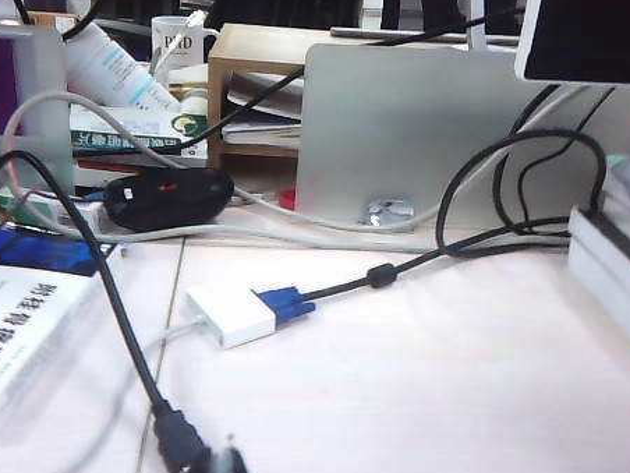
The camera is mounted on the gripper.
**Question:** Find the depth of the point at column 272, row 85.
a. 38.1 cm
b. 58.6 cm
c. 90.3 cm
d. 139.1 cm
**Answer:** b

**Question:** How far is the point at column 396, row 431 from the point at column 600, row 169?
a. 28.1 cm
b. 13.7 cm
**Answer:** a

**Question:** The point at column 396, row 431 or the point at column 600, row 169, which one's closer?
a. the point at column 600, row 169
b. the point at column 396, row 431
**Answer:** b

**Question:** Which object lies further away from the lens, the point at column 516, row 161 or the point at column 68, row 335?
a. the point at column 516, row 161
b. the point at column 68, row 335
**Answer:** a

**Question:** 100 cm: is the point at column 496, row 91 farther than that from the camera?
a. Yes
b. No
**Answer:** b

**Question:** From the camera, how far is the point at column 537, row 156?
a. 55.3 cm
b. 29.2 cm
**Answer:** a

**Question:** How long would a straight line from the point at column 272, row 85 to the point at column 516, row 161 be?
a. 22.8 cm
b. 47.5 cm
c. 205.5 cm
d. 98.8 cm
**Answer:** a

